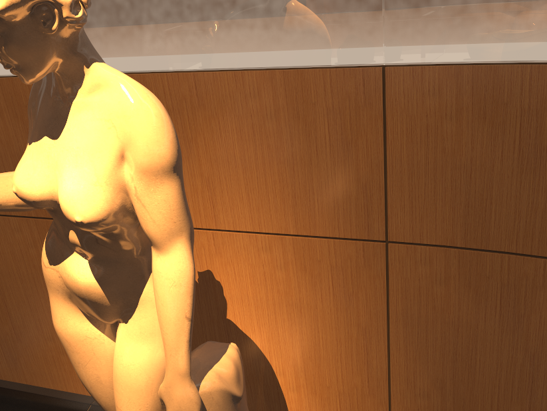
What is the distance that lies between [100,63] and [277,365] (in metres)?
1.32

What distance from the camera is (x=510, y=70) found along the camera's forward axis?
1427 millimetres

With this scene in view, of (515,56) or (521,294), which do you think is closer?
(515,56)

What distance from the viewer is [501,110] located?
1472mm

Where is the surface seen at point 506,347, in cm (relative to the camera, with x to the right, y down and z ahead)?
(69, 42, 173)

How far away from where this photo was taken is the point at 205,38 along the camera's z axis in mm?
1678

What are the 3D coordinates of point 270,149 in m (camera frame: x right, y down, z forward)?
(-0.01, -0.17, 1.75)

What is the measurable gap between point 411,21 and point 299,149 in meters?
0.47

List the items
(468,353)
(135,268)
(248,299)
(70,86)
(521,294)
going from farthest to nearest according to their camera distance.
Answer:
1. (248,299)
2. (468,353)
3. (521,294)
4. (135,268)
5. (70,86)

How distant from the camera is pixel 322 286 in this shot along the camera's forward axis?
6.16 ft

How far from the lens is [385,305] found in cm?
183

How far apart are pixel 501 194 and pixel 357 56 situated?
53 cm

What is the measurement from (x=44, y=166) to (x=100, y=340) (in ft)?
1.66

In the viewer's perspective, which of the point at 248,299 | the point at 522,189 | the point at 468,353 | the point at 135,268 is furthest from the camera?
the point at 248,299

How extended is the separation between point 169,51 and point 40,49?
72 centimetres

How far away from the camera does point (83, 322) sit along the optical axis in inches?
57.2

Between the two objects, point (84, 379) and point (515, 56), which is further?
point (84, 379)

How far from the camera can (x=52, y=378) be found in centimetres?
253

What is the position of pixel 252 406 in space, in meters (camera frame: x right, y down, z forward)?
(-0.08, 0.75, 2.20)

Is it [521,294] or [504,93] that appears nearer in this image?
[504,93]

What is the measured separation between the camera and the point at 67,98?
1.14 metres

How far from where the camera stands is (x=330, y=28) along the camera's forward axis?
1550mm

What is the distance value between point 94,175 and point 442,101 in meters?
0.89
